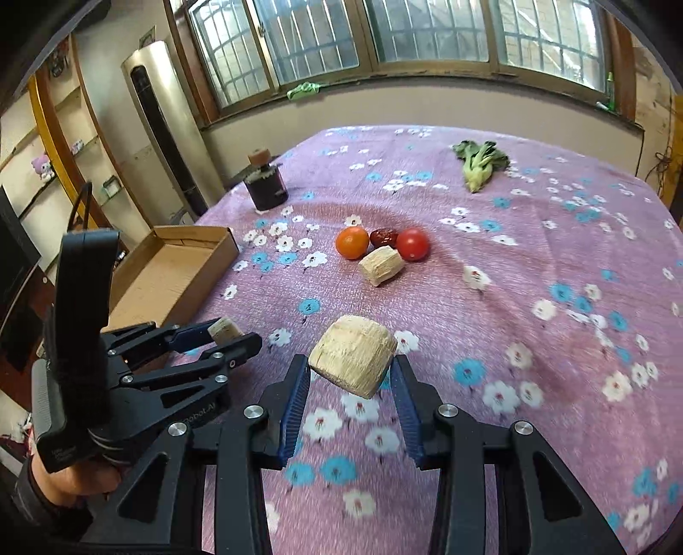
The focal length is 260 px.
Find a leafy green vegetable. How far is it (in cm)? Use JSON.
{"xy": [482, 160], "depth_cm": 30.8}
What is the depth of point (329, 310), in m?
0.224
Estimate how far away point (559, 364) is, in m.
0.140
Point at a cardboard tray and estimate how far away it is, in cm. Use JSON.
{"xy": [169, 274], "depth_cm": 30.9}
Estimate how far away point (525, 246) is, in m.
0.220
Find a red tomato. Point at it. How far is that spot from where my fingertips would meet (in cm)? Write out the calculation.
Where the fingertips would meet: pixel (350, 366), depth ~ 12.9 cm
Red tomato: pixel (413, 241), depth ~ 22.4 cm
Forward = object depth - fingertip depth = 22.4 - 12.9 = 9.5 cm
Right of the fingertips ~ 5.6 cm
Down from the fingertips ~ -8.3 cm
Straight-line distance = sqrt(forward**2 + right**2 + down**2) = sqrt(9.5**2 + 5.6**2 + (-8.3)**2) = 13.8 cm
